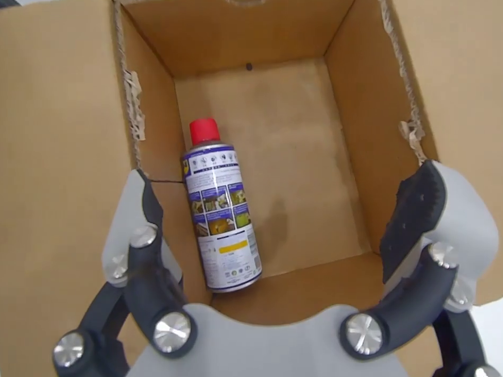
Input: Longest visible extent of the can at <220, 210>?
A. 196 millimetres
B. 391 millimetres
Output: A.
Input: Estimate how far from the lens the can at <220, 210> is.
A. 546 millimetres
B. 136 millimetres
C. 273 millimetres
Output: C.
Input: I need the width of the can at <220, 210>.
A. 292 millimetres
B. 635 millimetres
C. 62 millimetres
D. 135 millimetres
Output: C.
